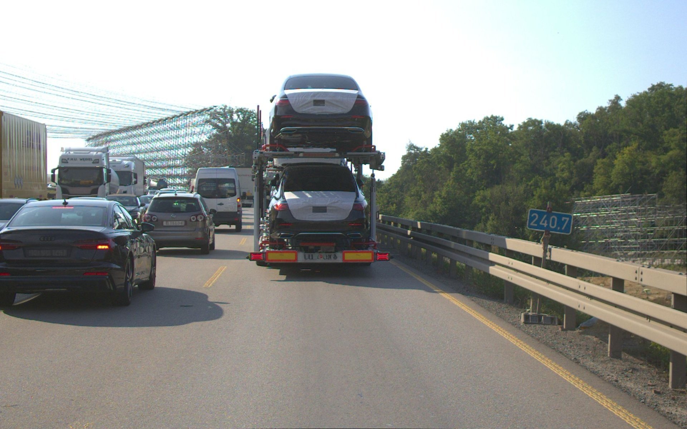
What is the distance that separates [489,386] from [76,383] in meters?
3.36

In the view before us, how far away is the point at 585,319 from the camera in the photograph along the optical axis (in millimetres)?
14192

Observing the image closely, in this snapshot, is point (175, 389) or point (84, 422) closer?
point (84, 422)

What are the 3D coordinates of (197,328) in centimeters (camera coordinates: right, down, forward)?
(-165, 134, 1406)

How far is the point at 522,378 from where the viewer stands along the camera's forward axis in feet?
34.1

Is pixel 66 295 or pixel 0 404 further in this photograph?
pixel 66 295

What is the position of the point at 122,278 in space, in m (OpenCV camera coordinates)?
(-2.66, 0.83, 14.92)

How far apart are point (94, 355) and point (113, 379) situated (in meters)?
1.49

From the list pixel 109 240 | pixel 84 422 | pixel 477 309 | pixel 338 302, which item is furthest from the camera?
pixel 338 302

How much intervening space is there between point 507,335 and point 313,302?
4.50 m

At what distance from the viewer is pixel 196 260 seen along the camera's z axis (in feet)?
91.4

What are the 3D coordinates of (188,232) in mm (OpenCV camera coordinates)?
(-3782, 557, 30400)

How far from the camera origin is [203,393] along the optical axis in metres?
9.47

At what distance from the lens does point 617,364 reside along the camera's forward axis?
38.5 feet

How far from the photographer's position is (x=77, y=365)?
11.0 meters

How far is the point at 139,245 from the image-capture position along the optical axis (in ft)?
54.9

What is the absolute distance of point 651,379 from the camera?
10.9m

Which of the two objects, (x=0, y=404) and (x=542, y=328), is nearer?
(x=0, y=404)

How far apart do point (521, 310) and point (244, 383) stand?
24.1 ft

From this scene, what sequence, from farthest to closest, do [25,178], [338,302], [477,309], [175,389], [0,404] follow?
[25,178] > [338,302] > [477,309] > [175,389] > [0,404]

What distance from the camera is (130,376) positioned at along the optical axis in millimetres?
10304

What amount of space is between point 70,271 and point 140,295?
3.17 meters

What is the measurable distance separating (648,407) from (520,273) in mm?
7453
